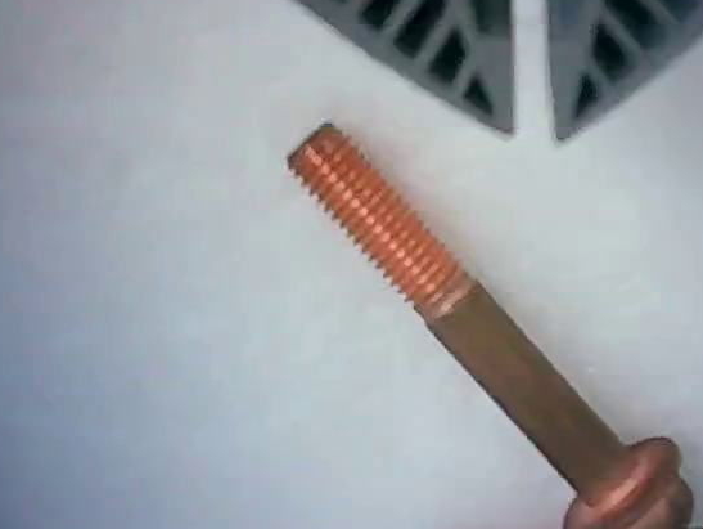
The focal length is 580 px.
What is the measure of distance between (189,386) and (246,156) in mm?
73

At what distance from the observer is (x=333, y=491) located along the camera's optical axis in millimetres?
160

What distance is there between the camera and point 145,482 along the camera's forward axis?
0.153 m

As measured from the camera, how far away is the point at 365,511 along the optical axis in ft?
0.526

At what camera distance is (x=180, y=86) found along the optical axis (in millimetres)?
189

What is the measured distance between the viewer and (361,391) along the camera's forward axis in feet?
0.556

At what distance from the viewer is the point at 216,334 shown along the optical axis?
0.167 m

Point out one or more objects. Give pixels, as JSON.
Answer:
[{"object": "bolt", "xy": [481, 343]}]

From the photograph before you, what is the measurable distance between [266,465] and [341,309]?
0.157 feet

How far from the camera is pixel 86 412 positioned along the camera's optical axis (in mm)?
155

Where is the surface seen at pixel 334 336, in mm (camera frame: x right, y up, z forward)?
(-5, -21, 173)

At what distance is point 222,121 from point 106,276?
6.1 centimetres

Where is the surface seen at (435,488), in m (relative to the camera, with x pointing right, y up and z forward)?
(0.023, -0.062, 0.165)

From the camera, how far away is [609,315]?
0.190 metres
